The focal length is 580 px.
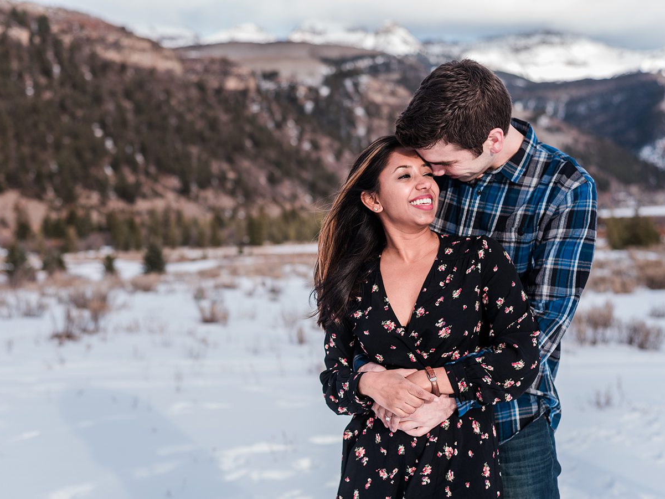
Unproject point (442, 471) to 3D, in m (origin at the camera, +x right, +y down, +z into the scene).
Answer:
(0.34, 0.69, 1.81)

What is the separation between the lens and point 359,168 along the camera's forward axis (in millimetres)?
2085

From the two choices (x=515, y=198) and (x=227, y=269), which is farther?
(x=227, y=269)

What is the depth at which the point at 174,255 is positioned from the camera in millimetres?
24481

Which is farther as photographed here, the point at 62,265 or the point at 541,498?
the point at 62,265

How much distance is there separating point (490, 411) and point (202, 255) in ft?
75.6

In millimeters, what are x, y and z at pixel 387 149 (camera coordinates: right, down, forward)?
(192, -351, 2041)

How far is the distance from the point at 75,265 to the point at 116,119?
27.5m

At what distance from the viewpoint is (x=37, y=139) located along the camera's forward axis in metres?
36.7

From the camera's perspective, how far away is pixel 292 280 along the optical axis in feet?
47.9

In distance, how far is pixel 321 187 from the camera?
52149 millimetres

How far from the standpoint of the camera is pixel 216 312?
9076 mm

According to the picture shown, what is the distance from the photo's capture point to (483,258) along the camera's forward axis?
1.88 m

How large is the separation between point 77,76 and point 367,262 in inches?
1903

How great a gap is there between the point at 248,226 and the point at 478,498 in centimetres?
3080

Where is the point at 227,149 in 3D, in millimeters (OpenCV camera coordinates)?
(-8954, -8576, 49724)

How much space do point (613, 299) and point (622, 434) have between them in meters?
6.94

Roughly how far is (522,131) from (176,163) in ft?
143

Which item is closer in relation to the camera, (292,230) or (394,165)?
(394,165)

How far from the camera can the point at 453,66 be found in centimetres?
183

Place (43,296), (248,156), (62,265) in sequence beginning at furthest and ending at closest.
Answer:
(248,156) > (62,265) > (43,296)

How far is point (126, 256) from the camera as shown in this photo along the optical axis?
23.3m

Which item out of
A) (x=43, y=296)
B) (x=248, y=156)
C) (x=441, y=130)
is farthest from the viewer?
(x=248, y=156)
